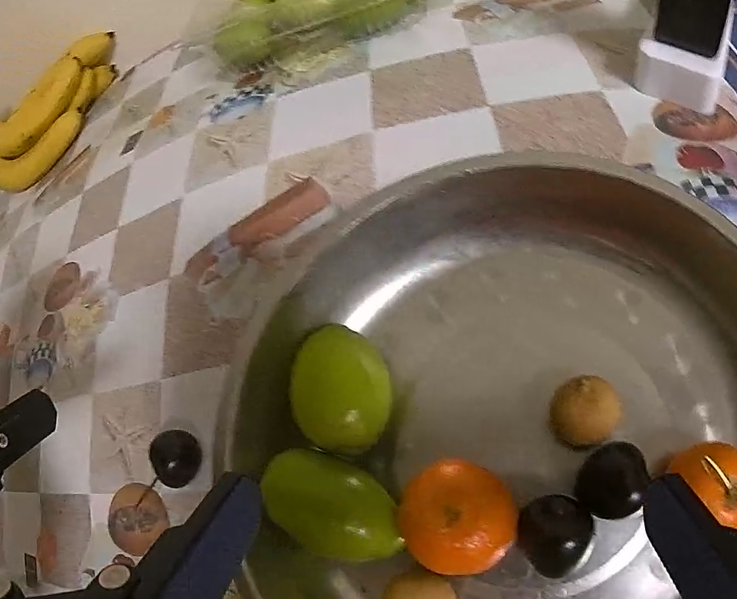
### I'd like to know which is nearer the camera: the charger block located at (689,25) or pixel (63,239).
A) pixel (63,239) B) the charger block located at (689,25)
B)

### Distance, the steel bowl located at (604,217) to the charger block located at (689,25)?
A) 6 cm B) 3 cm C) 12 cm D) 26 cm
C)

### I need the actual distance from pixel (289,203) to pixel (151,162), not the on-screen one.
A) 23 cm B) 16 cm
B)

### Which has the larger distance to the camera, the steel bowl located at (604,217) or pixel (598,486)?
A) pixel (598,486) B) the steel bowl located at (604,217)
B)

